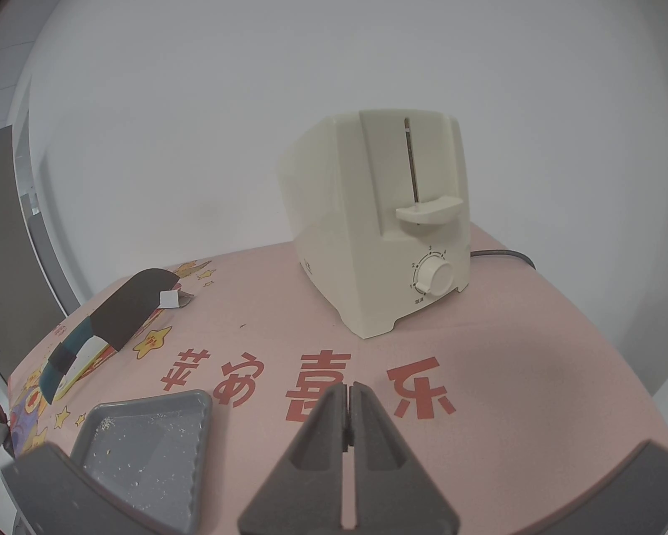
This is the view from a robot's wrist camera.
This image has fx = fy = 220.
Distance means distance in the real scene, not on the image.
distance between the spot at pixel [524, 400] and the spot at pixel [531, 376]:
20 millimetres
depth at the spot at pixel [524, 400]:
86 millimetres
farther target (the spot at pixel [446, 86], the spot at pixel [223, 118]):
the spot at pixel [223, 118]
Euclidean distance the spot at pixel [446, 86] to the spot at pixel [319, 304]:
419 millimetres
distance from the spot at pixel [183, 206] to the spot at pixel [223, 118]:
239 millimetres
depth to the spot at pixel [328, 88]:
326 millimetres
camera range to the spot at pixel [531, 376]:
96 millimetres
